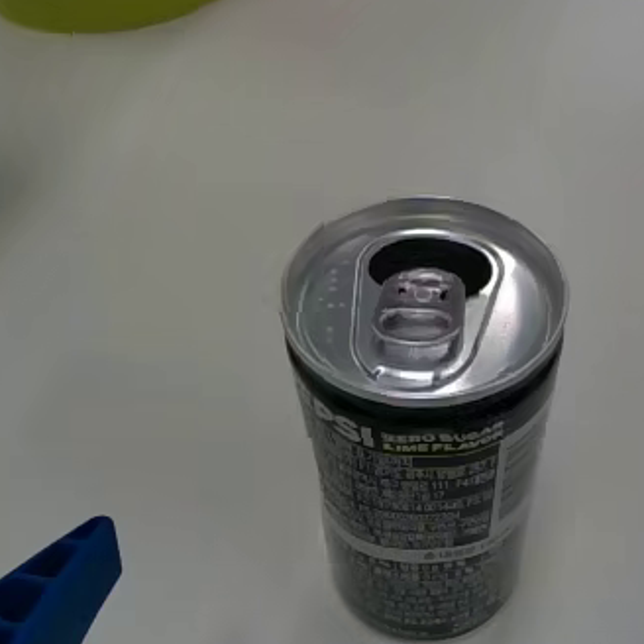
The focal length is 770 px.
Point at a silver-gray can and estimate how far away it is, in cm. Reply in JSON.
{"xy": [427, 372], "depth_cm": 12.9}
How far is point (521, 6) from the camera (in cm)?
44.1
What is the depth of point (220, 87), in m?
0.38
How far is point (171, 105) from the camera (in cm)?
37.3
